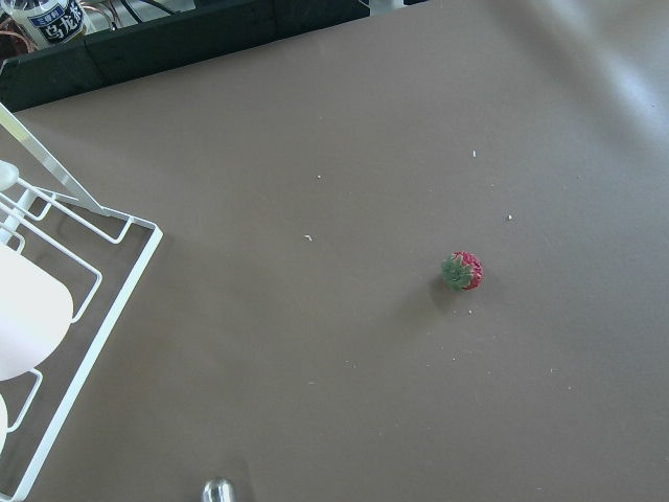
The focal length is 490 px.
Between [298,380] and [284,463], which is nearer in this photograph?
[284,463]

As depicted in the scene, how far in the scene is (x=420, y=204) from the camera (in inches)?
17.15

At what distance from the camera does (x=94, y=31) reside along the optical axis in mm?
507

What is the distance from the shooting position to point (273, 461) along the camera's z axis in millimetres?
351

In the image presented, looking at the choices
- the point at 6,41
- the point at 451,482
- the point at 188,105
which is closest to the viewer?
the point at 451,482

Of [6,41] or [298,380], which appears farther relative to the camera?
[6,41]

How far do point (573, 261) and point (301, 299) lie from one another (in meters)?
0.231

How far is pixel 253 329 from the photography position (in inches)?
15.41

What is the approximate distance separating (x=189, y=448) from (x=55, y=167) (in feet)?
0.767

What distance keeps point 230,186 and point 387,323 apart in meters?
0.190

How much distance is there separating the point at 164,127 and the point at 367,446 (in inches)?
13.68

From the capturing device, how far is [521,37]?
51.5cm

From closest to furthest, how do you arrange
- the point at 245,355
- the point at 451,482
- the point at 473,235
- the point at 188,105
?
the point at 451,482 < the point at 245,355 < the point at 473,235 < the point at 188,105

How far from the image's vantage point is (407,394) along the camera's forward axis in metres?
0.369

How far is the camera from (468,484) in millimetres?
343

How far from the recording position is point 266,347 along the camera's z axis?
38.5 cm

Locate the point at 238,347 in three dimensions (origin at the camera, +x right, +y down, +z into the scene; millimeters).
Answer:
(-76, 74, 386)

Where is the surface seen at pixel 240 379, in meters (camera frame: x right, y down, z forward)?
(-0.073, 0.097, 0.376)

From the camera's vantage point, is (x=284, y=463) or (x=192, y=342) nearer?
(x=284, y=463)

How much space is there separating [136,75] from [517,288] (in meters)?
0.427

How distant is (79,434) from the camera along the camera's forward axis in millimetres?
361

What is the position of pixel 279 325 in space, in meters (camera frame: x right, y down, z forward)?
(-0.045, 0.058, 0.392)

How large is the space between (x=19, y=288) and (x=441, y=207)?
322 mm
